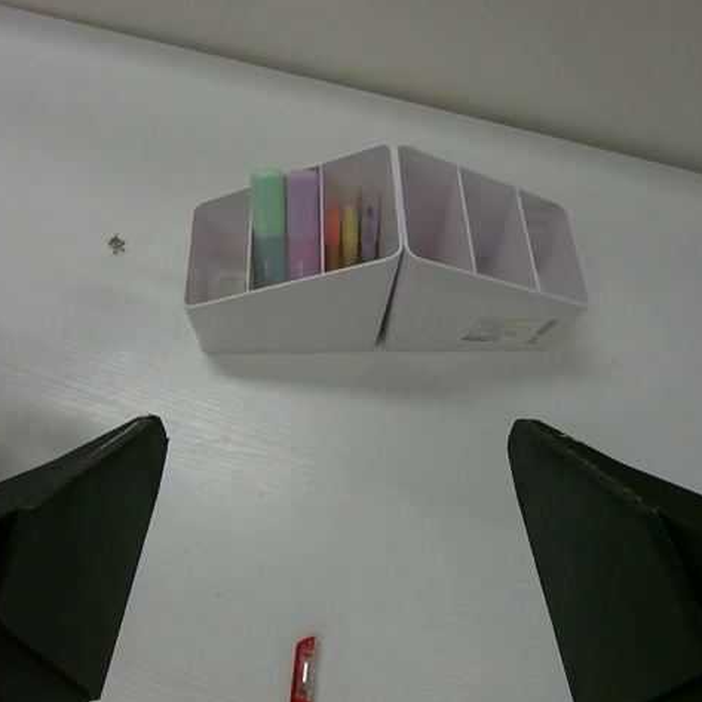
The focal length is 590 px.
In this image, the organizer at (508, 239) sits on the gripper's right.
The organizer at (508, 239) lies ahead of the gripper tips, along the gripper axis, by 27.6 cm.
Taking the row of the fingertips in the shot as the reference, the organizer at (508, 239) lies above it.
